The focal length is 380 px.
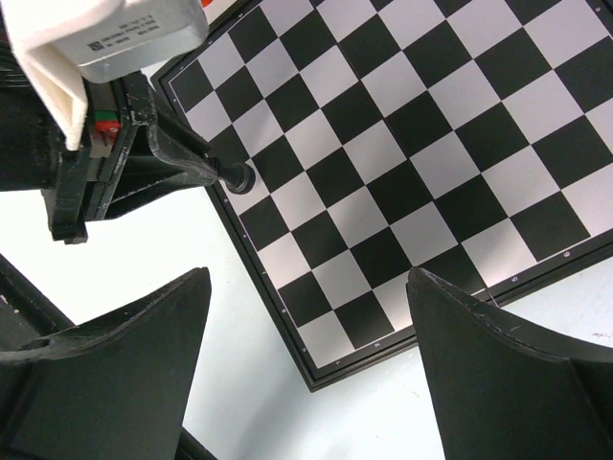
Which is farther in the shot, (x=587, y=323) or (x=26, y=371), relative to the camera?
(x=587, y=323)

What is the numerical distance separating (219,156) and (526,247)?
247 millimetres

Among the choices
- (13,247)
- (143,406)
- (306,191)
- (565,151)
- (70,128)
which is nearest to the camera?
(143,406)

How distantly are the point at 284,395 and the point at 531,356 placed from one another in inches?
11.81

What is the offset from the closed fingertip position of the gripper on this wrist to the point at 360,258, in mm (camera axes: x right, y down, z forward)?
(39, 3, 136)

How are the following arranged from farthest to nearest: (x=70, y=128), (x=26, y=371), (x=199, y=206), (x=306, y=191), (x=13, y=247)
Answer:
(x=13, y=247) > (x=199, y=206) > (x=306, y=191) > (x=70, y=128) > (x=26, y=371)

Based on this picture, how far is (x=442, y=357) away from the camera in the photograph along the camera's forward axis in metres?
0.11

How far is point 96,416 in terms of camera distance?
7.1cm

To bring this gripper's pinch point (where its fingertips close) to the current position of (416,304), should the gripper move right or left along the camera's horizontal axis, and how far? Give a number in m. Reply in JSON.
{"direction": "right", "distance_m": 0.040}

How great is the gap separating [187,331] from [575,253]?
24.3cm

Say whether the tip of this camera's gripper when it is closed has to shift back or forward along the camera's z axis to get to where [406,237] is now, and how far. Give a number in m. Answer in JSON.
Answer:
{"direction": "forward", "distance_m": 0.124}

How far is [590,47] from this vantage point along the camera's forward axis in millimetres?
234

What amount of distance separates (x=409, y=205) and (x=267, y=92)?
14.7 centimetres

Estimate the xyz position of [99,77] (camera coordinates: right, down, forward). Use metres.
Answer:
(-0.066, -0.048, 0.115)

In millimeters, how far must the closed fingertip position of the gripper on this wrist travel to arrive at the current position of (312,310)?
157

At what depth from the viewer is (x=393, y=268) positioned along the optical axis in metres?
0.28

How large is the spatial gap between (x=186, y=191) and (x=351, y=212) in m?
0.17

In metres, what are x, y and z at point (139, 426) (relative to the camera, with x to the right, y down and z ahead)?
(-0.041, 0.046, 0.088)

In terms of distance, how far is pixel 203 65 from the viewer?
0.33 metres

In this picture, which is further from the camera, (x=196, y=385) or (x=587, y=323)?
(x=196, y=385)

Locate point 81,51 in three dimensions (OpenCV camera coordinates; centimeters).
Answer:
(-6.3, -5.0, 10.1)

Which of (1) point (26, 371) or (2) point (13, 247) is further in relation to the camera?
(2) point (13, 247)

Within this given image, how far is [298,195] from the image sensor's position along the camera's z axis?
30.0 centimetres

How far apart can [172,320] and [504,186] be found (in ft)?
0.76

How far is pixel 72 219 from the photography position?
0.18 meters

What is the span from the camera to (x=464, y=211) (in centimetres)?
26.1

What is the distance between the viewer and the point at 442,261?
10.48 inches
